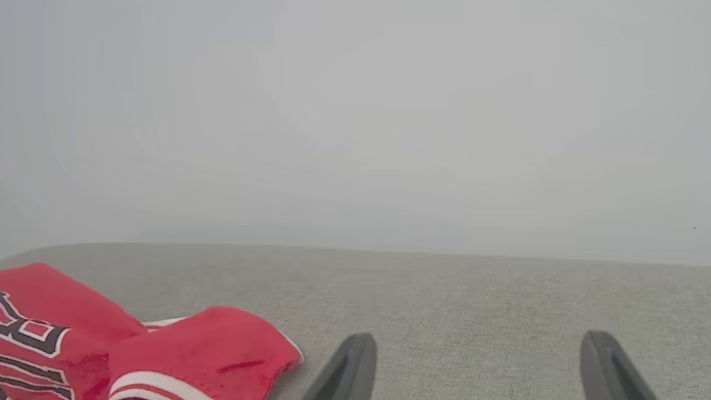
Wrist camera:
**depth of point column 11, row 134
[cm] A rough figure will do. Tell me briefly.**
84 cm.

**Give me the range from the camera to point column 401, row 320. [cm] A rough figure will do. Tell me briefly.**
Roughly 36 cm.

**Compute the depth of point column 413, row 211 in camera coordinates. [cm] A rough figure will do. Tell me briefly.**
About 63 cm from the camera.

**Compared to point column 444, row 73, how much farther from the lens is point column 142, row 197? [cm] A rough figure will do. Tell me briefly.**
By about 25 cm.

